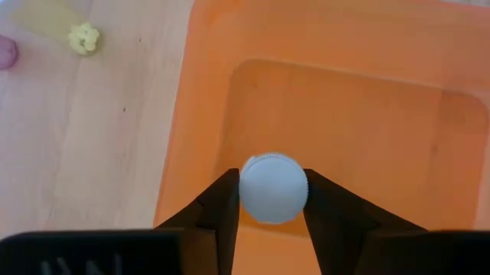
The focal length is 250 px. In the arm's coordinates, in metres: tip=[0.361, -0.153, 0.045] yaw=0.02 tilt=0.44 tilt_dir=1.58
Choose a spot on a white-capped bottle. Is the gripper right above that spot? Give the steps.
White-capped bottle: pixel (273, 188)
Spot straight below the gripper: (270, 183)
Error right in the picture ≈ 0.000 m
Error up in the picture ≈ 0.000 m
Picture right, in the arm's axes = (cos(yaw), sin(yaw)) = (cos(0.02), sin(0.02)) = (1.000, 0.020)
Picture up, in the arm's axes = (-sin(yaw), cos(yaw)) = (-0.020, 1.000)
Move = error right * picture right + error up * picture up = 0.000 * (1.000, 0.020) + 0.000 * (-0.020, 1.000) = (0.000, 0.000) m
New position = tip + move = (0.361, -0.153) + (0.000, 0.000) = (0.361, -0.153) m
Distance to move = sqrt(0.000^2 + 0.000^2) = 0.000 m
Lined up (within 0.02 m)? 0.000 < 0.02, so yes
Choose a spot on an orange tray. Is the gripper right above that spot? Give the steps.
Orange tray: pixel (207, 91)
Spot straight below the gripper: (270, 183)
Error right in the picture ≈ -0.036 m
Error up in the picture ≈ 0.057 m
Picture right, in the arm's axes = (cos(yaw), sin(yaw)) = (cos(0.02), sin(0.02)) = (1.000, 0.020)
Picture up, in the arm's axes = (-sin(yaw), cos(yaw)) = (-0.020, 1.000)
Move = error right * picture right + error up * picture up = -0.036 * (1.000, 0.020) + 0.057 * (-0.020, 1.000) = (-0.037, 0.056) m
New position = tip + move = (0.361, -0.153) + (-0.037, 0.056) = (0.324, -0.097) m
Distance to move = sqrt((-0.037)^2 + 0.056^2) = 0.067 m
Lined up (within 0.02 m)? 0.067 >= 0.02, so no
